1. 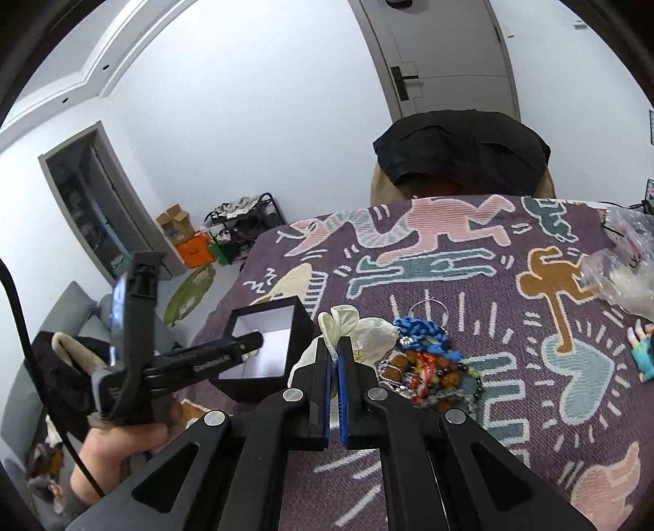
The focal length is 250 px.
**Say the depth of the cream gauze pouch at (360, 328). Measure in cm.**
14.4 cm.

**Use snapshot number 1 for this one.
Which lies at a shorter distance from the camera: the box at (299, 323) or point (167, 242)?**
The box at (299, 323).

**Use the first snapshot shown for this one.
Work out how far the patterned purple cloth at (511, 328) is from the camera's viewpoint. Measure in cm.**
23.7 cm.

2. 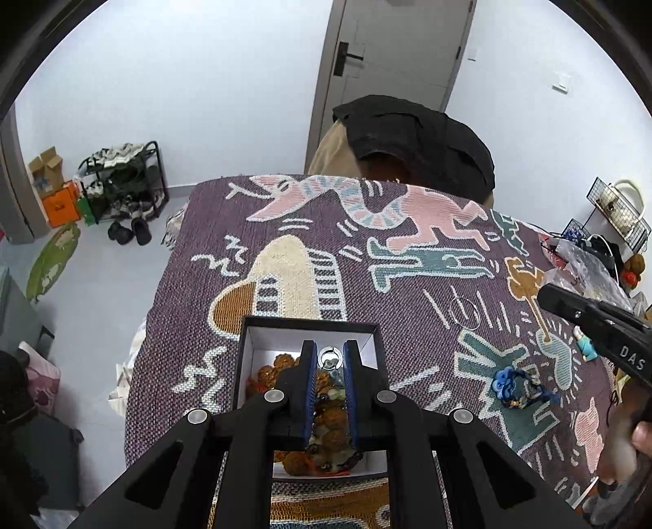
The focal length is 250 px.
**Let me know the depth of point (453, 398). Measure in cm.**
21.4 cm.

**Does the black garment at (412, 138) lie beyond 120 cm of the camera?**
No.

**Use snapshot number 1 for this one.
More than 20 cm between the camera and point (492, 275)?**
Yes.

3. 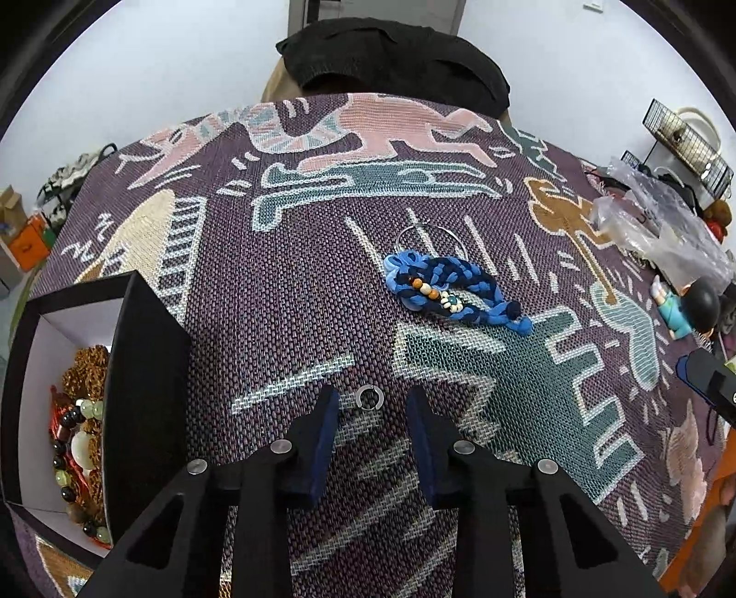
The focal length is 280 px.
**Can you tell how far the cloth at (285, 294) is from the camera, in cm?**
15.4 cm.

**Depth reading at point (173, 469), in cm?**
8.6 cm.

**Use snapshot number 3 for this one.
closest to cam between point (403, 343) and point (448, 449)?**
Point (448, 449).

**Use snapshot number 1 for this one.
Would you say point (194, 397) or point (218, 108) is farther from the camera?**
Point (218, 108).

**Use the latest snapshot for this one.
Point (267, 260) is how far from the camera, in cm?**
16.5 cm.

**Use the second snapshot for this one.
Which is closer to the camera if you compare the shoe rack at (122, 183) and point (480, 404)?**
Point (480, 404).

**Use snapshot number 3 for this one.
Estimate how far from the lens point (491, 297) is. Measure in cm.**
16.3 cm.

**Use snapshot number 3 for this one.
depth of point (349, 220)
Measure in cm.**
19.2 cm.

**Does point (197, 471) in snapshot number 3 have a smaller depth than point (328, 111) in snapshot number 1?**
Yes.

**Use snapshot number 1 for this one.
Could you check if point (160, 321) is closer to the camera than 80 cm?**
No.

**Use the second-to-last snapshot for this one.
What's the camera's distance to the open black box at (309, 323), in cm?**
18.8 cm.

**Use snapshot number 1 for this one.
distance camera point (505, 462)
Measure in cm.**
4.1 cm.

